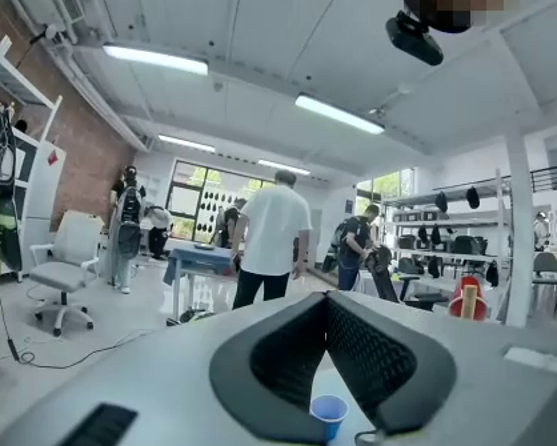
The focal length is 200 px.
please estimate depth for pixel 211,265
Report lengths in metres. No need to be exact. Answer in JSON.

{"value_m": 2.2}

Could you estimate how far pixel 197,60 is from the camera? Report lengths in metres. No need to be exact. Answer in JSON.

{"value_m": 1.6}

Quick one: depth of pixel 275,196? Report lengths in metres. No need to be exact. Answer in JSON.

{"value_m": 1.6}

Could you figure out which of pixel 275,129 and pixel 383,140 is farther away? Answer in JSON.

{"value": "pixel 275,129"}

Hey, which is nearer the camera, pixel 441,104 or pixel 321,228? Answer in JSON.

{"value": "pixel 441,104"}

